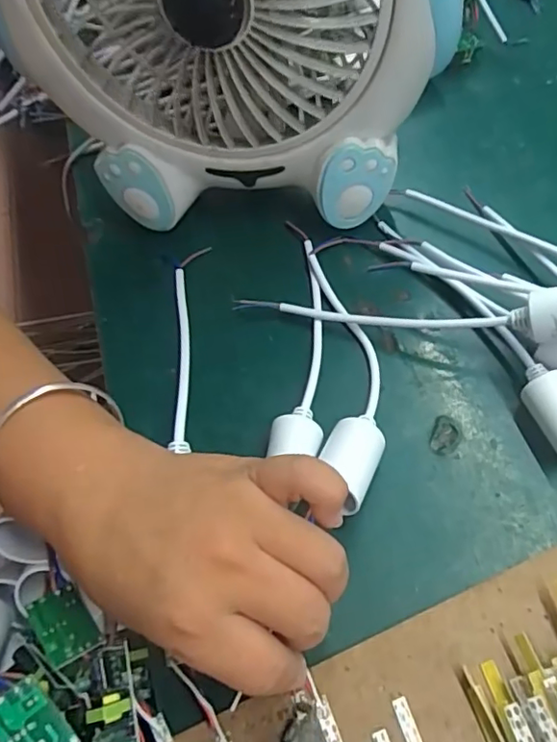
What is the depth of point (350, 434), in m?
0.306
